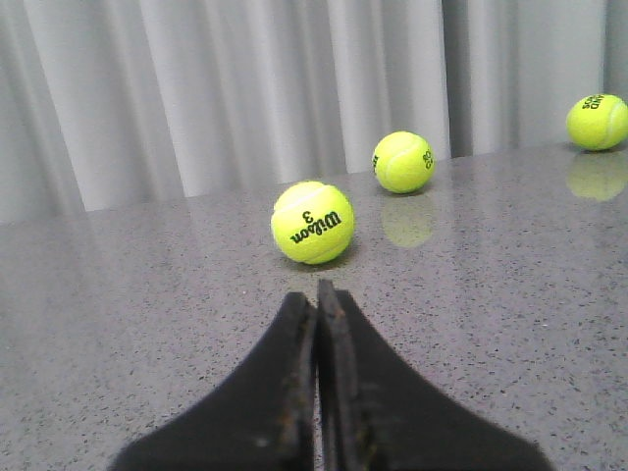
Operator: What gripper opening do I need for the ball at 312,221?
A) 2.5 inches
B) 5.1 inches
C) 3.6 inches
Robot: A)
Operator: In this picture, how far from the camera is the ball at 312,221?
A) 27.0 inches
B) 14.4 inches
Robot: B)
